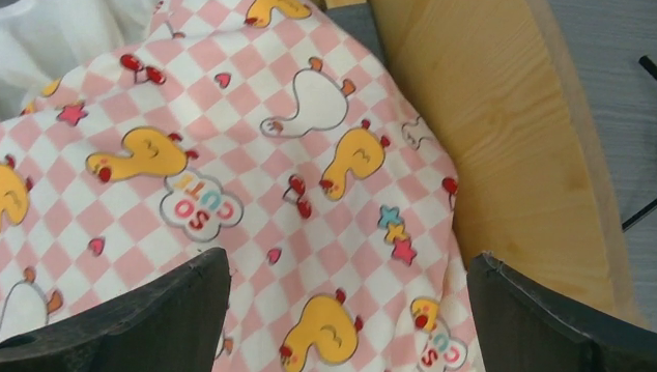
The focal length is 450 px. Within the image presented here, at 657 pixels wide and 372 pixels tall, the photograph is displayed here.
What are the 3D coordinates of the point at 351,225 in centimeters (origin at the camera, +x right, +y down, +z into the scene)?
(1.3, 2.2, 24.9)

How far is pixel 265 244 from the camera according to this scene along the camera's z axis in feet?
0.795

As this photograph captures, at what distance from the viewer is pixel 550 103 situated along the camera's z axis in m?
0.180

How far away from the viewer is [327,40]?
285 mm

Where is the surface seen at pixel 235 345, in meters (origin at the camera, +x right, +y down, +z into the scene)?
(-0.045, 0.078, 0.218)

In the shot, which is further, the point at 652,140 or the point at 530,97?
the point at 652,140

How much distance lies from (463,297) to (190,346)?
0.581 feet

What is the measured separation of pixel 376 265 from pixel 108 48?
0.222 metres

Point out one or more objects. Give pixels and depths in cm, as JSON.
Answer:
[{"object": "headboard", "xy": [483, 107], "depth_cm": 23.4}, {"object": "sheet", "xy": [234, 160], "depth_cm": 26.1}]

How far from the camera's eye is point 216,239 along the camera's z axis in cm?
24.0

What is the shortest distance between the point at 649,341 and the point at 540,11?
0.497ft

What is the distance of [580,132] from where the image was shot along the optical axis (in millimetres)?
170

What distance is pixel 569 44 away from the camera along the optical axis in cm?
46.6

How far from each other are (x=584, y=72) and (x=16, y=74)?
1.655ft

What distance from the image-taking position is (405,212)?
0.245 m

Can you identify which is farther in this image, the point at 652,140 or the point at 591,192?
the point at 652,140

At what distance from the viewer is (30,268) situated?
24.4 cm

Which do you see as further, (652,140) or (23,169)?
(652,140)
